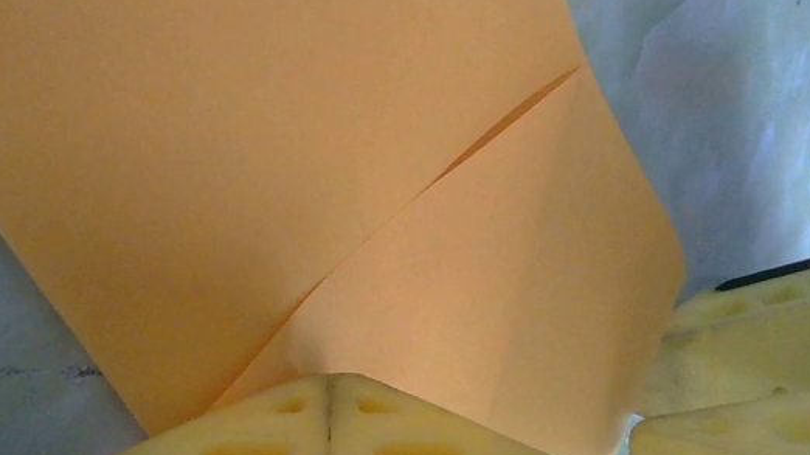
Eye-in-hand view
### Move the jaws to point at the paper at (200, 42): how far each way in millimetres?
16 to the left / 51 up

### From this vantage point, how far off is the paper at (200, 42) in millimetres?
73

